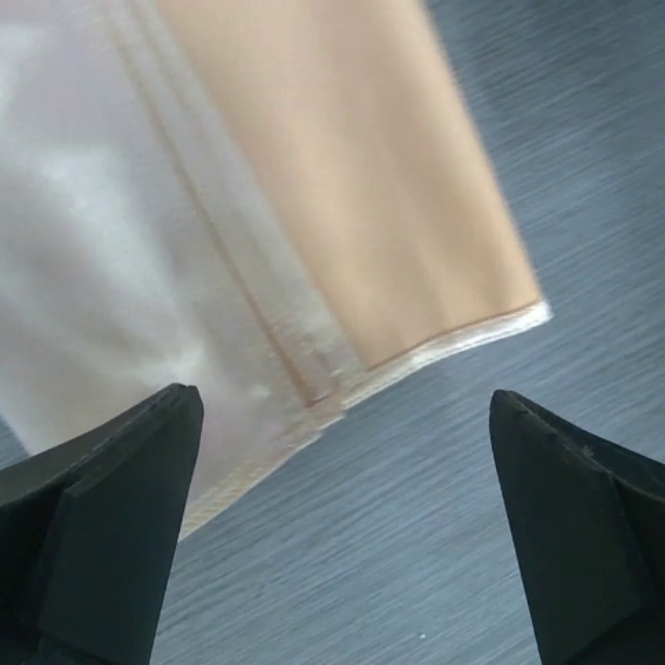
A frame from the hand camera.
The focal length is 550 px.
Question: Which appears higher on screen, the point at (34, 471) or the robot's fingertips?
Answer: the robot's fingertips

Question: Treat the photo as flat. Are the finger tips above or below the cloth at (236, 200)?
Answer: below

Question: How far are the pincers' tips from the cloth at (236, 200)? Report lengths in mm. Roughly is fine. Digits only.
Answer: 68

